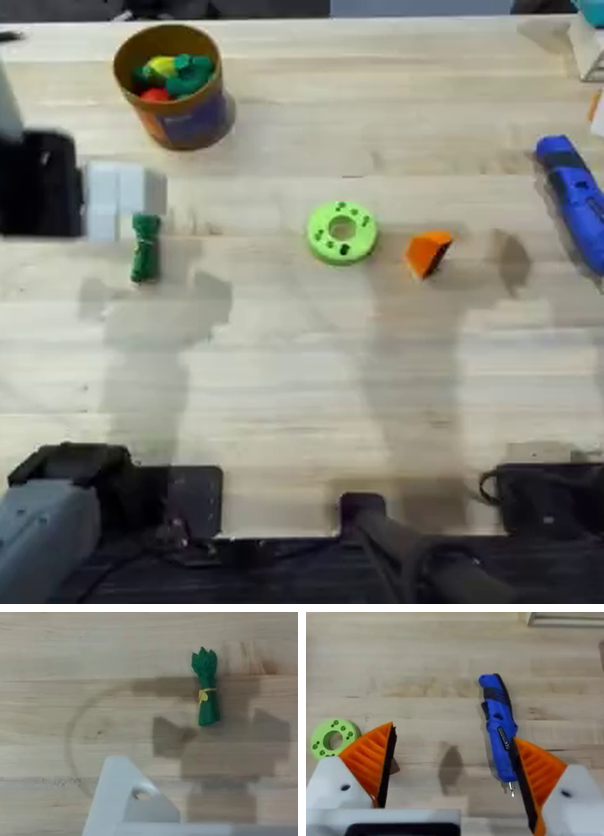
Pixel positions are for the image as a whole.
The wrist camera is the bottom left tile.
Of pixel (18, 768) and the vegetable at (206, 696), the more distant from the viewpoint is pixel (18, 768).
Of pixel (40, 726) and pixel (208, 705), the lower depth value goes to pixel (208, 705).
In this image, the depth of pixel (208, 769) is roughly 386 mm.
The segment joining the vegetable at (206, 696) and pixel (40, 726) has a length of 241 mm.
